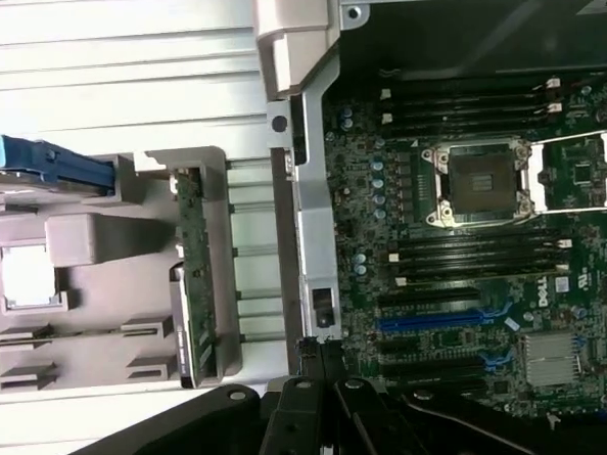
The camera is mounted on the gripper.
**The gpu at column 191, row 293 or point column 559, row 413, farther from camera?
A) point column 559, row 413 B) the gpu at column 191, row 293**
A)

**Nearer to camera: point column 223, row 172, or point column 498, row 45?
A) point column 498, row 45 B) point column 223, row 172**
A)

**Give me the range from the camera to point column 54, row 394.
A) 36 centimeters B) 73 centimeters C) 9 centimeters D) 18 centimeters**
A)

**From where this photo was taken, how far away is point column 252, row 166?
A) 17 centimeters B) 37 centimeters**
B)

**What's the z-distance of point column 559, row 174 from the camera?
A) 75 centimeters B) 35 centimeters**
B)

